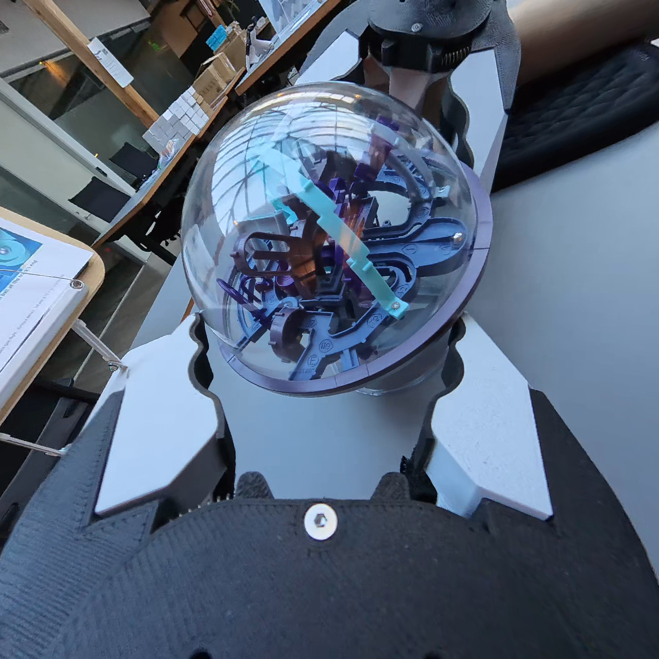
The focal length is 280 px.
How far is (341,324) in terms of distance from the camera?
0.385 feet

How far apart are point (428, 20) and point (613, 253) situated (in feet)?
0.58

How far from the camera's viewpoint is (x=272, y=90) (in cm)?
147.8

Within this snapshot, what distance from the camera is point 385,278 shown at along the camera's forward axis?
11.5cm

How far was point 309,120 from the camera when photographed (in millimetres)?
119

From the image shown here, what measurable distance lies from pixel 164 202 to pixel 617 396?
262.8cm

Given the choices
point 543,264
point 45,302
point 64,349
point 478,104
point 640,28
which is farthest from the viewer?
point 64,349

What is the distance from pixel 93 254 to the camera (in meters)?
0.38

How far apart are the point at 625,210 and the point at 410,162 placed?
166 mm

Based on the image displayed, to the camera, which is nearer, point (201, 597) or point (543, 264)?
point (201, 597)

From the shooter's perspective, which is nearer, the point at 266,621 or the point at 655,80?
the point at 266,621

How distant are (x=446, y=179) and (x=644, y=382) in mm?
136

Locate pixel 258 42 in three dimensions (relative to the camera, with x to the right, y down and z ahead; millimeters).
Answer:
(-338, -1368, 1319)

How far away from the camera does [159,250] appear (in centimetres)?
229.8

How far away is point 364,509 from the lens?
5.2 centimetres

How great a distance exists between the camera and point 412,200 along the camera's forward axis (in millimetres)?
117

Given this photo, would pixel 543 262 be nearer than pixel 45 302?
Yes

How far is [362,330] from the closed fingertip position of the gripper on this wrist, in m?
0.04

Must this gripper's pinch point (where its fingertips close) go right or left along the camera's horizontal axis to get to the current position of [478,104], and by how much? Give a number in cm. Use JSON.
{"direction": "right", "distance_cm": 8.4}

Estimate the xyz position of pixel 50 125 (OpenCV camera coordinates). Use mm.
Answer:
(-3843, -2810, 3815)

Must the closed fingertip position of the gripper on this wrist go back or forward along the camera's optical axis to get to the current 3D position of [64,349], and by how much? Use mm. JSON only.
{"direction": "forward", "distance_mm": 3869}

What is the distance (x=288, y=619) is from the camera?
0.04 m

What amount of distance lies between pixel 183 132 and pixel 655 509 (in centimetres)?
352.4

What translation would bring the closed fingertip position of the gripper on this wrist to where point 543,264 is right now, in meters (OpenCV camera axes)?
(0.146, -0.030, 0.036)

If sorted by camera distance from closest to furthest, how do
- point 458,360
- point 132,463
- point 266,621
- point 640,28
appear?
point 266,621 < point 132,463 < point 458,360 < point 640,28

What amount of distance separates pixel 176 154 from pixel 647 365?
2992mm

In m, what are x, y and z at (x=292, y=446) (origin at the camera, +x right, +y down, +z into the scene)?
(-0.030, 0.094, 0.222)
